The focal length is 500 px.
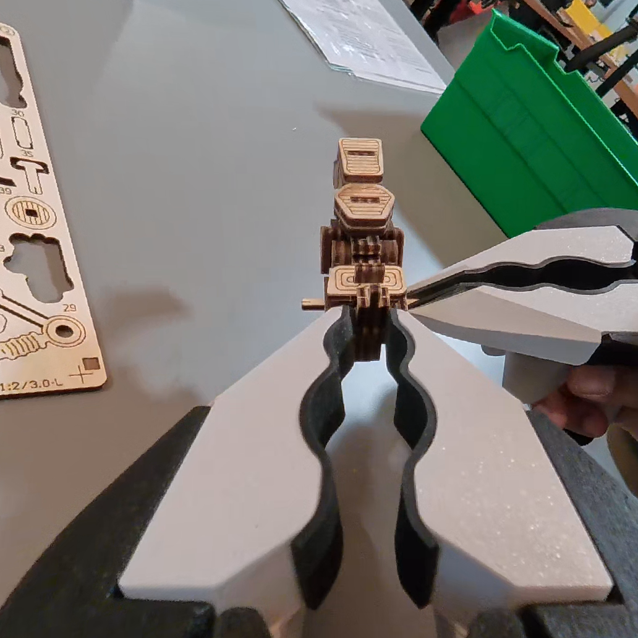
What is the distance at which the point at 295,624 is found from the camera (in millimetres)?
133

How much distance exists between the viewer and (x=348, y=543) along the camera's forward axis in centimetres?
17.1

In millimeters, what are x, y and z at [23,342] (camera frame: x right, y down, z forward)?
(-83, 9, 154)

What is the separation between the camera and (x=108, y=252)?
192 mm

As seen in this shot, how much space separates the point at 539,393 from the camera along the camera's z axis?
0.636ft

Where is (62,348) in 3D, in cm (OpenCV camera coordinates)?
(-7.5, 1.1, 15.9)

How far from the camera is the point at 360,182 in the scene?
0.551ft

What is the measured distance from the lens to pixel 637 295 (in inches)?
6.62

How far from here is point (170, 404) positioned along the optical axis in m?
0.168

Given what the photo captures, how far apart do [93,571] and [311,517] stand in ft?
0.096

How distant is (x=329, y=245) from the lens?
0.166 meters

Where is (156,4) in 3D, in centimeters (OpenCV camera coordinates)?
(-8.9, -17.6, 31.4)

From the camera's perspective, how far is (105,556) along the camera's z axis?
69 mm
